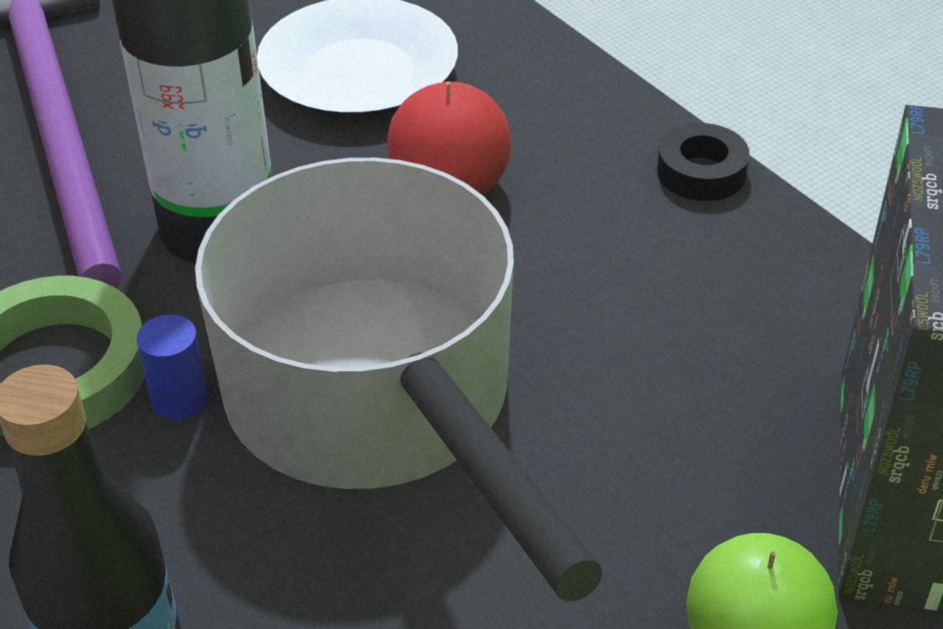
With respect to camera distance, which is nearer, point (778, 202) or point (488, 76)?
point (778, 202)

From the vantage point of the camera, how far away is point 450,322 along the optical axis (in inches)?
35.43

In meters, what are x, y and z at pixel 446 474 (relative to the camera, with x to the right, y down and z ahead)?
(-0.013, 0.087, 0.821)

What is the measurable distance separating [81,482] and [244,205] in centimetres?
30.2

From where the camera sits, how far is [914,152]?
710mm

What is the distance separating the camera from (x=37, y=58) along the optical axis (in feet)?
3.485

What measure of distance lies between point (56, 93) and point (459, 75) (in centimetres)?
28.2

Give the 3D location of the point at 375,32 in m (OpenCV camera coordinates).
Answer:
(-0.071, -0.209, 1.115)

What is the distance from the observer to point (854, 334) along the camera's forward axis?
0.829 meters

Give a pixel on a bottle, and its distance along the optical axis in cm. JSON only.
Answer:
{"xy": [76, 518], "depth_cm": 58.0}

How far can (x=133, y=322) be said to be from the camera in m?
0.873

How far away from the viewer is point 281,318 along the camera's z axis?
35.57 inches

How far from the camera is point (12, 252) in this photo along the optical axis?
3.129ft

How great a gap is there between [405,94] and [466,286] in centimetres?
21.1

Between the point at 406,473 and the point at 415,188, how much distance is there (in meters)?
0.169

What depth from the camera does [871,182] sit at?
92.73 inches

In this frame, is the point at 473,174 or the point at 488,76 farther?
the point at 488,76

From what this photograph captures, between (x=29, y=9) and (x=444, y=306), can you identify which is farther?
(x=29, y=9)
